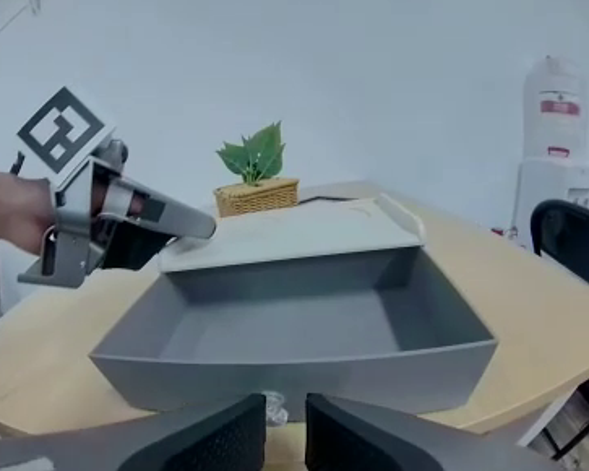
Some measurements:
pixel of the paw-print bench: Not found.
drawer pixel: (296, 317)
